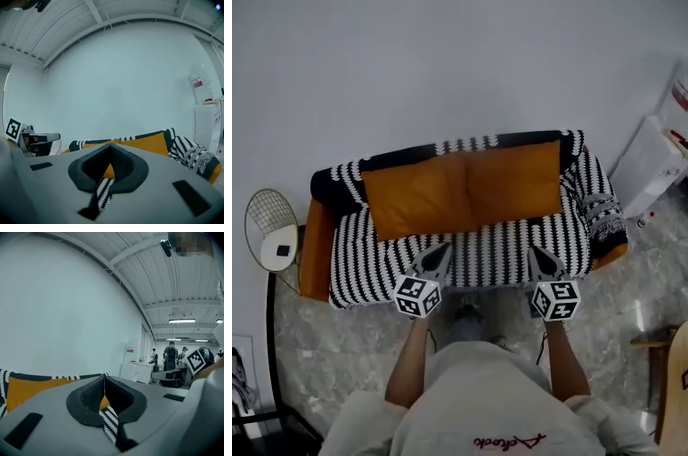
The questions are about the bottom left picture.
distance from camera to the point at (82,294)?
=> 27.8 in or so.
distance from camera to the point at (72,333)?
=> 25.7 in or so.
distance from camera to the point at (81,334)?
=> 29.1 in or so.
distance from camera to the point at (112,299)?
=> 46.7 in or so.
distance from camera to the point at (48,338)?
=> 18.4 in or so.
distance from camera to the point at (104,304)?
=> 39.7 in or so.
